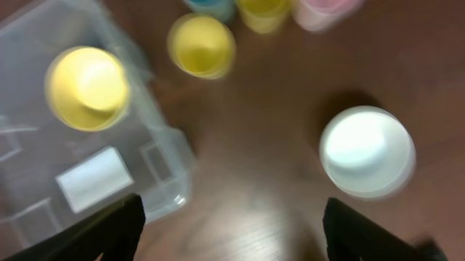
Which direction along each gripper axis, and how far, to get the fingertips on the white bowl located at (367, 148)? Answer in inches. right: 8.3, then down: 4.2, then forward: 9.8
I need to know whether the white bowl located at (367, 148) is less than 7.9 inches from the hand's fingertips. No
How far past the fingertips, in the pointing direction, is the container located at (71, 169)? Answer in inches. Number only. 10.5
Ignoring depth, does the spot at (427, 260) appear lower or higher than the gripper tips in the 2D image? Lower
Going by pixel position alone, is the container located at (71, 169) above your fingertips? Yes
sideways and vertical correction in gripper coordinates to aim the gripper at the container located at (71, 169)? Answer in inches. left: 11.0, then down: 6.3
